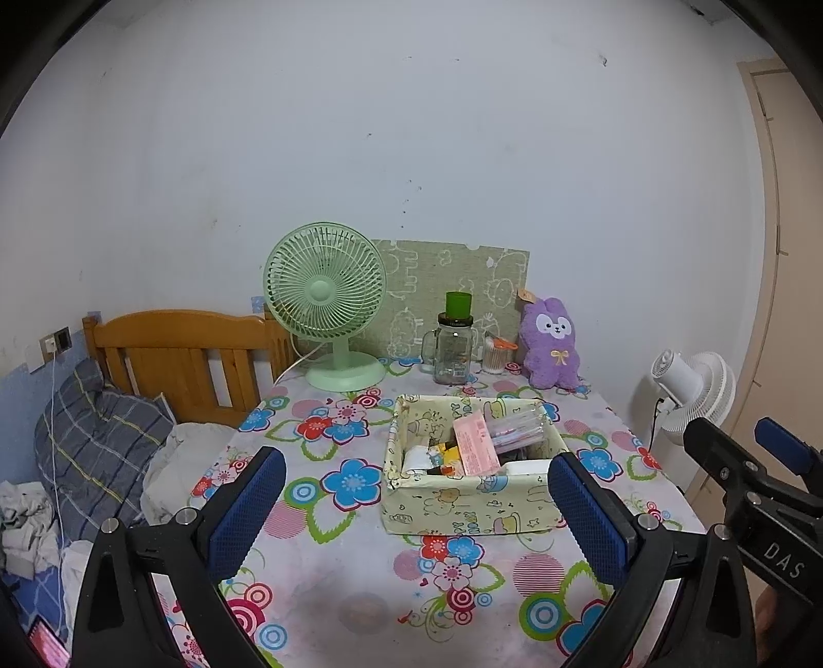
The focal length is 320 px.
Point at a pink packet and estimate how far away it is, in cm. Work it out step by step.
Position in the image: (478, 455)
Endpoints: (459, 449), (492, 440)
Size in pixels = √((492 − 459)² + (449 − 440)²) = 34 px
Physical size ≈ 3.9 cm
Depth = focal length × physical size ÷ size in pixels = 320 × 3.9 ÷ 34 = 36.7 cm
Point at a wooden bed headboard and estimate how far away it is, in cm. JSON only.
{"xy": [164, 346], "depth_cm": 72.7}
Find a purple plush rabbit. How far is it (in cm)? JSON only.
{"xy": [547, 330], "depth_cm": 64.9}
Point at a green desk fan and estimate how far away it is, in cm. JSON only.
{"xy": [324, 274], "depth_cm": 48.0}
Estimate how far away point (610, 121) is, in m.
0.526
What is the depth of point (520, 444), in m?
0.346
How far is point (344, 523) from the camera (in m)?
0.321
